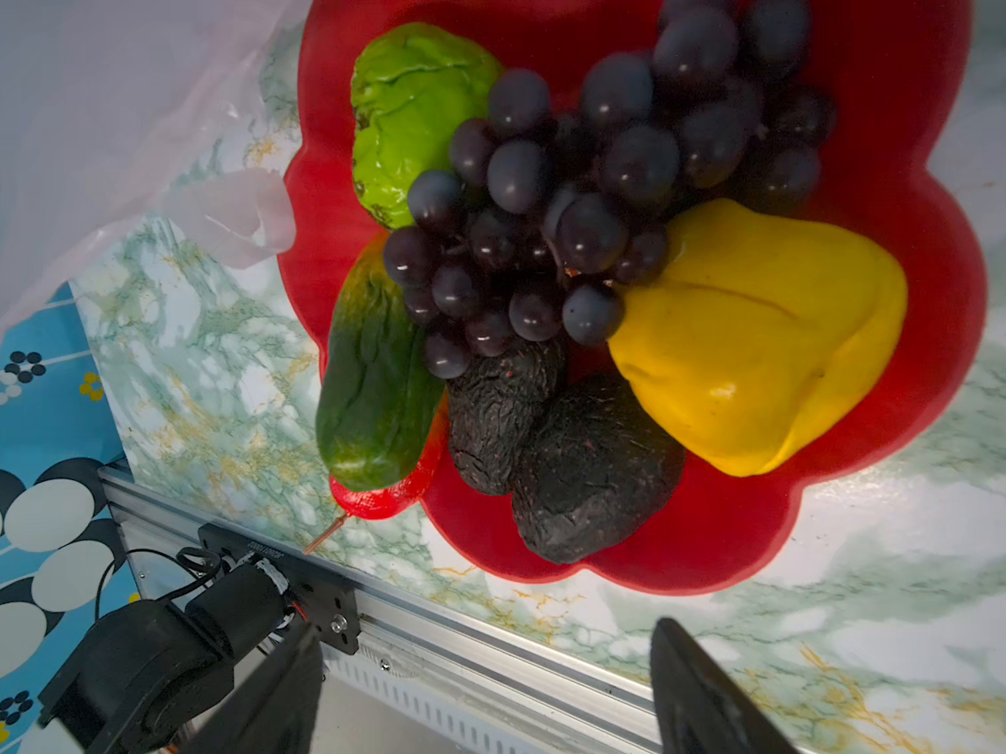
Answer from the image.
[request] If the yellow fruit @ column 752, row 345 and the avocado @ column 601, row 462 are sorted by x with reverse=False, which ends up last, the avocado or the yellow fruit @ column 752, row 345?
[reply] the yellow fruit
[request] Would it be wrong to deny that the avocado is to the right of the yellow fruit @ column 752, row 345, from the camera's perspective?
[reply] no
[request] Suppose the image is a map with north at the bottom. Is the avocado north of the yellow fruit @ column 752, row 345?
[reply] yes
